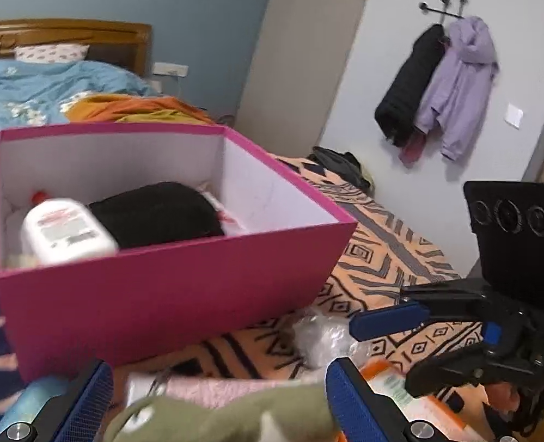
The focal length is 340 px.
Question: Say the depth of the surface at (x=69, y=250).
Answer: Approximately 23.9 cm

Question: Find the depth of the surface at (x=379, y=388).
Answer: Approximately 20.1 cm

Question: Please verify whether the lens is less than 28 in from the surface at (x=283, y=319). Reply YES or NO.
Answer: YES

